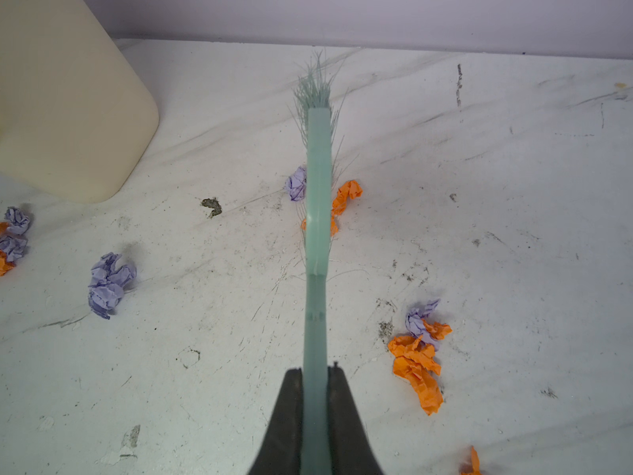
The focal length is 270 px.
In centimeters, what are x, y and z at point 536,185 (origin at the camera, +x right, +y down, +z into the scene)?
(26.2, -5.8, 32.1)

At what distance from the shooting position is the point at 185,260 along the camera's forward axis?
12.92 inches

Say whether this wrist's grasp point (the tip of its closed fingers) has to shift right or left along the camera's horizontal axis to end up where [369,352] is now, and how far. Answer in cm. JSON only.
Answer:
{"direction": "right", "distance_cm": 5.8}

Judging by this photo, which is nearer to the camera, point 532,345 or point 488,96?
point 532,345

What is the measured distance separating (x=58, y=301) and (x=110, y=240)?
8.9 cm

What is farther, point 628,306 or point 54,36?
point 628,306

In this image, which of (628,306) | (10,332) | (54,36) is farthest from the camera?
(10,332)

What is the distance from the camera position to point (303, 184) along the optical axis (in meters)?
0.331

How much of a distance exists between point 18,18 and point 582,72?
62.7cm

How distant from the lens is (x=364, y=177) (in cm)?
34.1

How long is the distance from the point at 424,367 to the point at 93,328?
0.372 m

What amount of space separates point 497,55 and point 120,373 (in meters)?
0.617

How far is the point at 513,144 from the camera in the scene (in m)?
0.338

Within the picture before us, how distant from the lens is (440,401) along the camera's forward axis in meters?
0.251

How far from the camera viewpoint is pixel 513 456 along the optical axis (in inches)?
9.84

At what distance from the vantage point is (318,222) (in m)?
0.096

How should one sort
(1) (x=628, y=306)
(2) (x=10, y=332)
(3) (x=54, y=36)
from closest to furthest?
(3) (x=54, y=36) → (1) (x=628, y=306) → (2) (x=10, y=332)

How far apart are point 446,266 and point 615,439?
0.192m

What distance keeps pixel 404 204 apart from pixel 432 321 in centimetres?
12.9

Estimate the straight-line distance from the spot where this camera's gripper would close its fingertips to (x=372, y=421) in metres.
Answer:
0.215

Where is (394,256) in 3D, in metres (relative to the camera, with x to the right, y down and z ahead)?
(0.089, 0.020, 0.310)

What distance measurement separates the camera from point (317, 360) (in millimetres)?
86

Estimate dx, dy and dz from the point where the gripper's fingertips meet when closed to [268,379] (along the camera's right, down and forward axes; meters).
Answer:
(-0.048, 0.091, 0.187)

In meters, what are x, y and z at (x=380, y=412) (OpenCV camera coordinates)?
(0.062, 0.159, 0.267)

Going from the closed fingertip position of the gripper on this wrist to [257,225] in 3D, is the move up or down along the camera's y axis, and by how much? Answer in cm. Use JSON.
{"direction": "up", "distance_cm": 6.2}

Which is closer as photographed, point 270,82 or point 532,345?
point 532,345

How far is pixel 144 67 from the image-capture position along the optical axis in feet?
1.412
